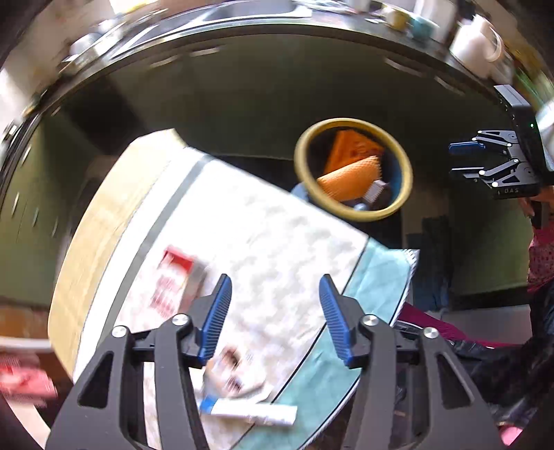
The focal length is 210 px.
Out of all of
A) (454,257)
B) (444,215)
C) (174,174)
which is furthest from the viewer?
(444,215)

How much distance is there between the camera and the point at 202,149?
1.073 metres

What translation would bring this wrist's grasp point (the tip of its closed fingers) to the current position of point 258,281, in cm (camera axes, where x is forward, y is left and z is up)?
(13.6, 2.0, -3.5)

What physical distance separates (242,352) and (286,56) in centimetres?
72.1

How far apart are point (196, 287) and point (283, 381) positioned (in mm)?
170

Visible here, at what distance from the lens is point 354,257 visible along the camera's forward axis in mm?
267

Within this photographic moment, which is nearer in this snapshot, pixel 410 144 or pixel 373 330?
pixel 373 330

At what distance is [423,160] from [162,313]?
1103 mm

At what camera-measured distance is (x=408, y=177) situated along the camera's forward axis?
0.349m

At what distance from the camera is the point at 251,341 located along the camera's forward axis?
24.3cm

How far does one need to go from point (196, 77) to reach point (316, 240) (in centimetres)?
72.4

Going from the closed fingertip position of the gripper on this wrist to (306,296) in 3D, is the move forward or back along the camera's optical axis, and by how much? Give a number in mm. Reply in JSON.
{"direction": "forward", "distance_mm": 126}

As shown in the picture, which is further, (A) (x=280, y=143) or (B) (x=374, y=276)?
(A) (x=280, y=143)

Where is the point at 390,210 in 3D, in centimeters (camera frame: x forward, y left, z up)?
(32.5, -19.7, 2.8)

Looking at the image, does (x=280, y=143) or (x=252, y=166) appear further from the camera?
(x=252, y=166)

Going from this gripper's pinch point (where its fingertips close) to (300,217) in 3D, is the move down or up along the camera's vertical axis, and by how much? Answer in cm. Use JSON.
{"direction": "up", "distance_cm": 4.8}

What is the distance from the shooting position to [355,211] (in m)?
0.333

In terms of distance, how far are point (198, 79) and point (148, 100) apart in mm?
301

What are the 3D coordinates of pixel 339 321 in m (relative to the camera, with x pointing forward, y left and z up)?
(0.081, -0.027, -0.039)

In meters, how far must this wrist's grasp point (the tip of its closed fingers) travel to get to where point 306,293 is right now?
0.142

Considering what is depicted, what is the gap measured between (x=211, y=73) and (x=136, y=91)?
0.386m

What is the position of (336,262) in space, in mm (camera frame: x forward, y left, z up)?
(267, -80, -46)

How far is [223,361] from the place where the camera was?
8.67 inches

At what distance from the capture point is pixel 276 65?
531 mm

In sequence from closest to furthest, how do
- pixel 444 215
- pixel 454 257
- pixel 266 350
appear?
pixel 266 350 → pixel 454 257 → pixel 444 215

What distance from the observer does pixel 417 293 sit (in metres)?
0.860

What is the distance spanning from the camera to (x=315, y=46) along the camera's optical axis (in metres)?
0.435
